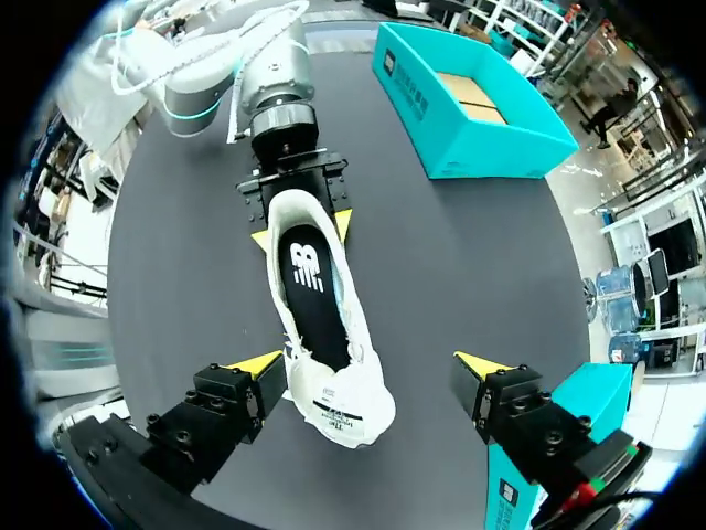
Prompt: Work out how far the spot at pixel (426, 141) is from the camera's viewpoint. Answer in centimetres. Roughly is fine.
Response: 31

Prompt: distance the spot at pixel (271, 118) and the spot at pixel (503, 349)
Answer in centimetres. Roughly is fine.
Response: 41

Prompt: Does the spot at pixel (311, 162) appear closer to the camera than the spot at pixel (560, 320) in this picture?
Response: Yes

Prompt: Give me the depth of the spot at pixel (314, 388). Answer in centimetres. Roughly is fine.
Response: 20

